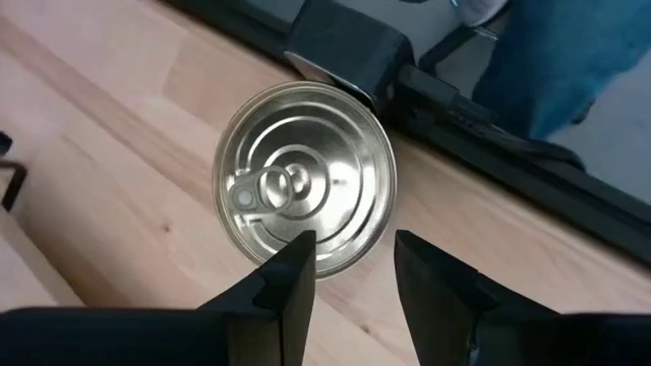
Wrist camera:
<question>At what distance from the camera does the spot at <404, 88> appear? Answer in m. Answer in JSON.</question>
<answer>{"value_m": 0.132}</answer>
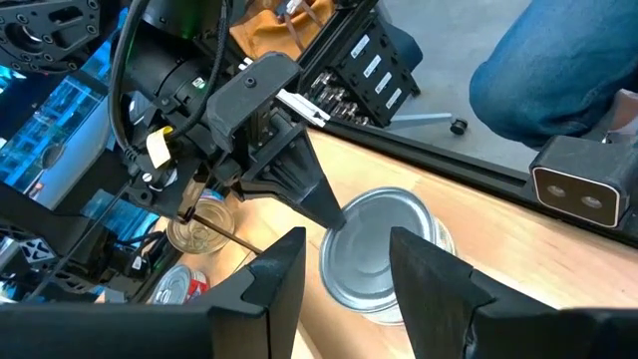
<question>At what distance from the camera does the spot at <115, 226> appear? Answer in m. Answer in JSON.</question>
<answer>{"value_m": 0.512}</answer>
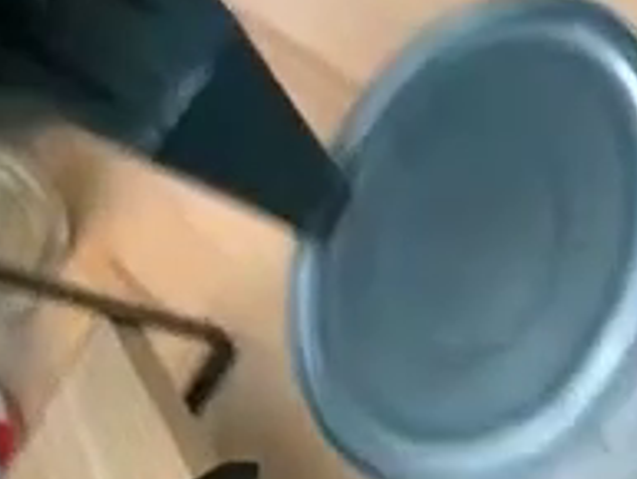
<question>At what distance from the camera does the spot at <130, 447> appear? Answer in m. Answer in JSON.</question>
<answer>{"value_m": 0.291}</answer>
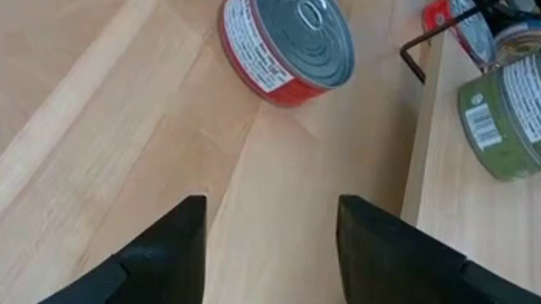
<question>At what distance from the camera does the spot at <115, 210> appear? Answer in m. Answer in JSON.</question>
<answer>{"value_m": 0.206}</answer>
